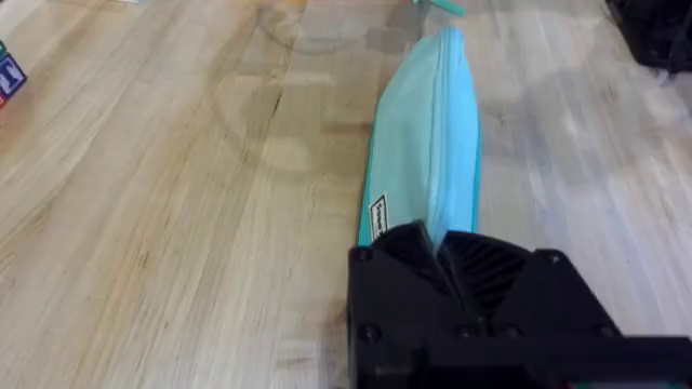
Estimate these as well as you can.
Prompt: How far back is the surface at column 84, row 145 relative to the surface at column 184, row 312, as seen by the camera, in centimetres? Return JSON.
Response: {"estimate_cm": 6.8}

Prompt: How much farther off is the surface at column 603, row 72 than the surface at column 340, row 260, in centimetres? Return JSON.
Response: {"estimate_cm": 14.1}

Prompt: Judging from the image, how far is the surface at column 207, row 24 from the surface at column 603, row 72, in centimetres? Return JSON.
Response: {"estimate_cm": 42.7}

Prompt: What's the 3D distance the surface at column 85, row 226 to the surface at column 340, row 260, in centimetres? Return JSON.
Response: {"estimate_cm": 18.4}

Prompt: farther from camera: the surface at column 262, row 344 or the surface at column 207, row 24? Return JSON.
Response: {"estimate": "surface at column 207, row 24"}

